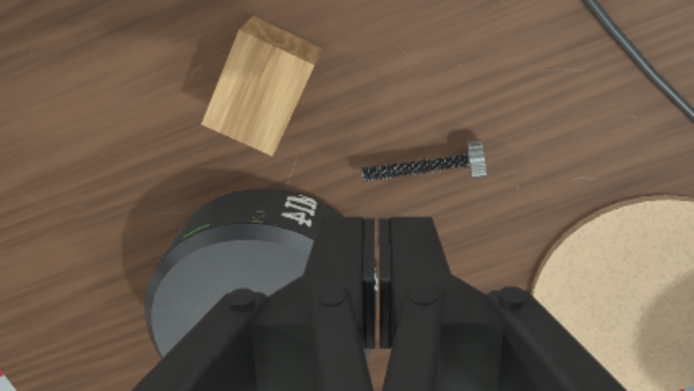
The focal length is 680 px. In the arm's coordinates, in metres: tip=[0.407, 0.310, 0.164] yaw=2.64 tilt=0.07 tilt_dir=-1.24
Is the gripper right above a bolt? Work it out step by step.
Bolt: pixel (432, 166)
Where the gripper would land: (392, 90)
Gap right in the picture ≈ 0.014 m
Gap up in the picture ≈ -0.025 m
Picture right, in the arm's axes = (cos(yaw), sin(yaw)) = (cos(2.64), sin(2.64)) = (-0.877, 0.481)
Picture up, in the arm's axes = (-sin(yaw), cos(yaw)) = (-0.481, -0.877)
Move = gap right × picture right + gap up × picture up = 0.014 × (-0.877, 0.481) + (-0.025) × (-0.481, -0.877) = (0.000, 0.029) m
New position = tip + move = (0.407, 0.310) + (0.000, 0.029) = (0.407, 0.339) m
Distance to move = √(0.000² + 0.029²) = 0.029 m
Lined up (within 0.02 m)? 0.029 ≥ 0.02, so no
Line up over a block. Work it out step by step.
Block: pixel (260, 85)
Where the gripper would land: (392, 90)
Gap right in the picture ≈ -0.043 m
Gap up in the picture ≈ 0.008 m
Picture right, in the arm's axes = (cos(yaw), sin(yaw)) = (cos(2.64), sin(2.64)) = (-0.877, 0.481)
Picture up, in the arm's axes = (-sin(yaw), cos(yaw)) = (-0.481, -0.877)
Move = gap right × picture right + gap up × picture up = -0.043 × (-0.877, 0.481) + 0.008 × (-0.481, -0.877) = (0.034, -0.028) m
New position = tip + move = (0.407, 0.310) + (0.034, -0.028) = (0.441, 0.282) m
Distance to move = √(0.034² + (-0.028)²) = 0.044 m
Lined up before the move (within 0.02 m)? 0.044 ≥ 0.02, so no
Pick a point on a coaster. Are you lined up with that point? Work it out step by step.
Coaster: pixel (659, 289)
Where the gripper would land: (392, 90)
Gap right in the picture ≈ 0.106 m
Gap up in the picture ≈ -0.080 m
Picture right, in the arm's axes = (cos(yaw), sin(yaw)) = (cos(2.64), sin(2.64)) = (-0.877, 0.481)
Picture up, in the arm's axes = (-sin(yaw), cos(yaw)) = (-0.481, -0.877)
Move = gap right × picture right + gap up × picture up = 0.106 × (-0.877, 0.481) + (-0.080) × (-0.481, -0.877) = (-0.054, 0.121) m
New position = tip + move = (0.407, 0.310) + (-0.054, 0.121) = (0.353, 0.431) m
Distance to move = √((-0.054)² + 0.121²) = 0.133 m
Lined up (within 0.02 m)? 0.133 ≥ 0.02, so no
